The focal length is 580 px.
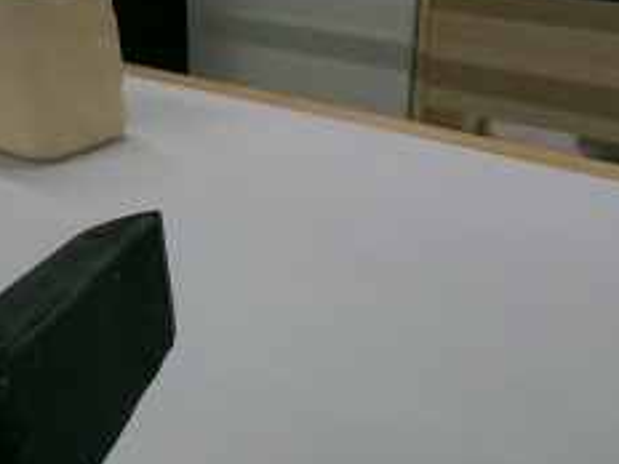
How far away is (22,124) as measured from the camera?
381mm

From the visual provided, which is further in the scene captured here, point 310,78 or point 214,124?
point 310,78

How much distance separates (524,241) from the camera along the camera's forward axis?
0.305 m

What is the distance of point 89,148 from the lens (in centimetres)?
41.5

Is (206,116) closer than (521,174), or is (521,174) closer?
(521,174)

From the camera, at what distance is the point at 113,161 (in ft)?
1.324

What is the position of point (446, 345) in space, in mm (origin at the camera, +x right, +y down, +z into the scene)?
(56, 46, 232)

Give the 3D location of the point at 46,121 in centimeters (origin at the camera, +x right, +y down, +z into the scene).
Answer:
(-16.3, -7.0, 38.3)

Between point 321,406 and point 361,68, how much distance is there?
4.863ft

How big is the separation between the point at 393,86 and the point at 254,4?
1.577ft

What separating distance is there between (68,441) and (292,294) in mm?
194

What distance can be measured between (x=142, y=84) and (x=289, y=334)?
0.415 m

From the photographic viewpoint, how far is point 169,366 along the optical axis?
0.225 meters

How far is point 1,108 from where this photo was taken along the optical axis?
0.381 m

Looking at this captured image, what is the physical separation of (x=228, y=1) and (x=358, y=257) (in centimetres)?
160.3

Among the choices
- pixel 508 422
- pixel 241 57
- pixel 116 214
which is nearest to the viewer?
pixel 508 422

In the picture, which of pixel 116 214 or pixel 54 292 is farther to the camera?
pixel 116 214

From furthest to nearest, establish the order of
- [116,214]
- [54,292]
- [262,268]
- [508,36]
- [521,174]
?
[508,36] > [521,174] > [116,214] > [262,268] > [54,292]

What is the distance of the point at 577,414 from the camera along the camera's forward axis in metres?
0.198

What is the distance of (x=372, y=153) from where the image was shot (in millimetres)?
423

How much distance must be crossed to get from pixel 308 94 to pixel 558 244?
148.8cm

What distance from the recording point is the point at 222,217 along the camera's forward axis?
33.1 centimetres

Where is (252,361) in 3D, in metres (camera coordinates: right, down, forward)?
(-0.021, 0.049, 0.227)
